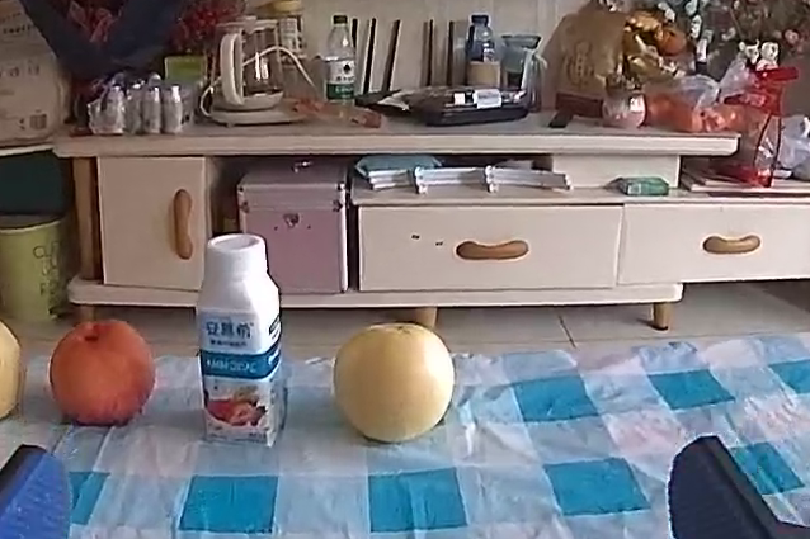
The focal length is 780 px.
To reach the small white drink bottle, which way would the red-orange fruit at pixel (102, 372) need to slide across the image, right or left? Right.
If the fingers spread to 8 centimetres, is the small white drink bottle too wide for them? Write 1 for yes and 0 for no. 0
